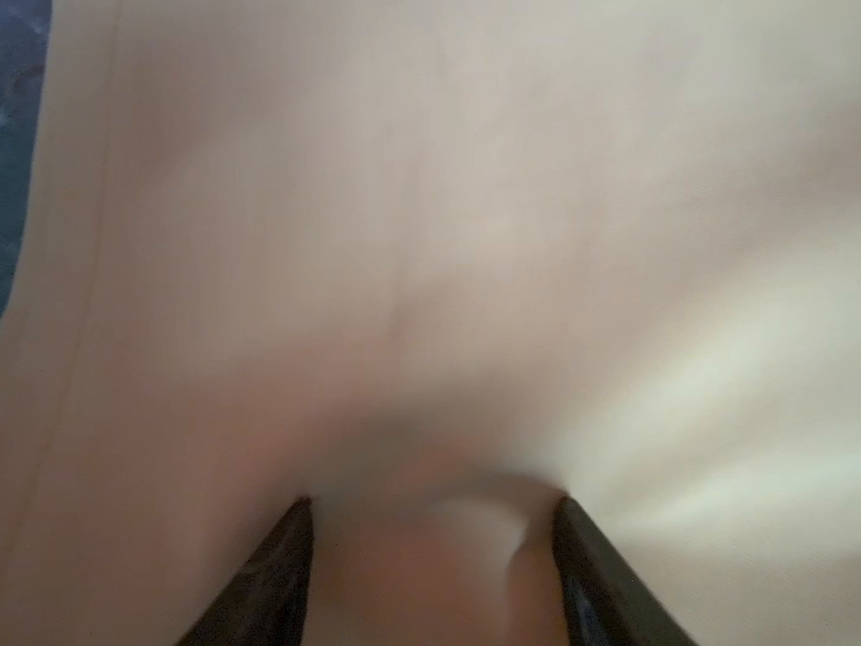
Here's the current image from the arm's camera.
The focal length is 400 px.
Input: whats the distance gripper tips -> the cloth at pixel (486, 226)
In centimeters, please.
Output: 7.0 cm
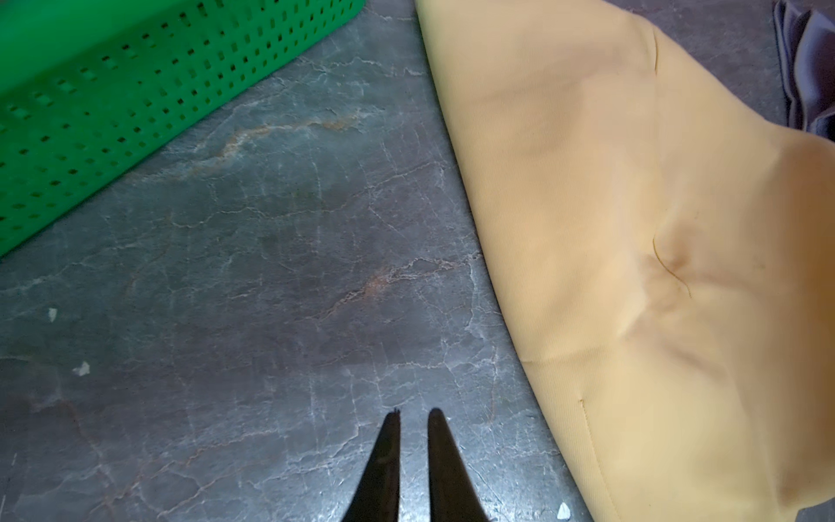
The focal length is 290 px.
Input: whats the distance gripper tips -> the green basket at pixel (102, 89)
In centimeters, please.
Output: 16.1 cm
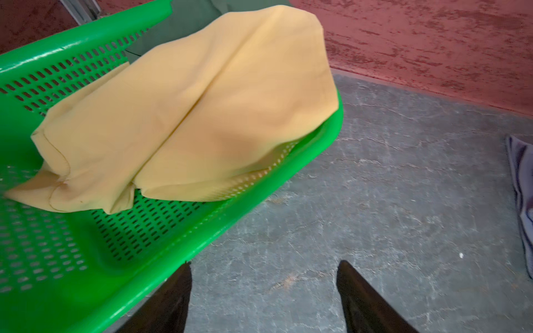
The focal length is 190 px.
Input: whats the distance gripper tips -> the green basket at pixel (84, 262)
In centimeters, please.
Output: 23.9 cm
